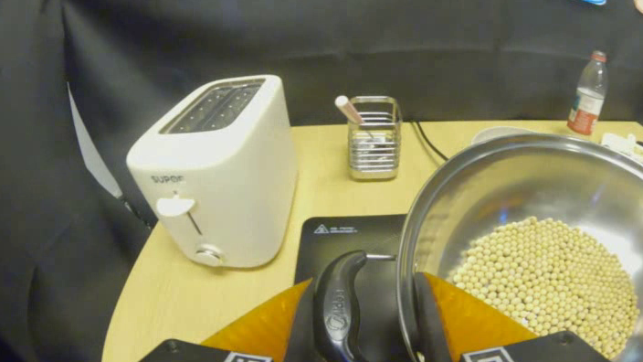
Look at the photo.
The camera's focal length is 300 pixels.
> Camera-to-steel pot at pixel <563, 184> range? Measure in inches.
8.0 inches
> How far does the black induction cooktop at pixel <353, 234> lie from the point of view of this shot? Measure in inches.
11.6 inches
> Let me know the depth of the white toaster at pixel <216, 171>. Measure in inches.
9.3 inches
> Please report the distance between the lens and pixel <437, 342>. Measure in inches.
3.1 inches
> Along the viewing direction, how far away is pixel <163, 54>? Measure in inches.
18.8 inches
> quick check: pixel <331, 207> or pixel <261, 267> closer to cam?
pixel <261, 267>
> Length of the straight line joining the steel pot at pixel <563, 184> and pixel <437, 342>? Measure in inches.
9.1 inches
